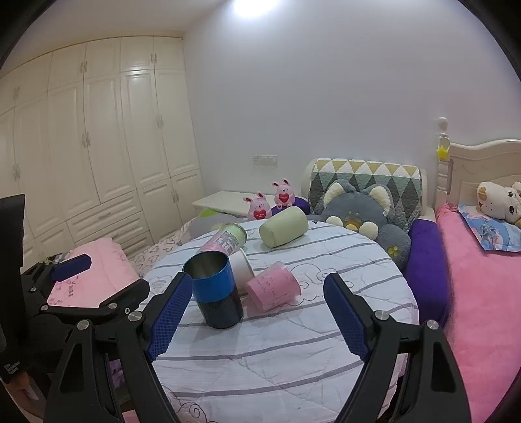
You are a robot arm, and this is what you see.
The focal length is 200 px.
Q: what depth is the pink cup at (x=275, y=285) at
A: approx. 28.4cm
Q: Tell me if the pink cup at (x=275, y=285) would slide into a 3cm opening without touching the sides.
A: no
Q: Which has the larger distance to the camera, the grey plush toy or the white paper cup at (x=243, y=273)?
A: the grey plush toy
Q: Based on this photo, what's the distance between the pink cup at (x=275, y=285) and the black-and-blue can at (x=216, y=294)?
A: approx. 9.0cm
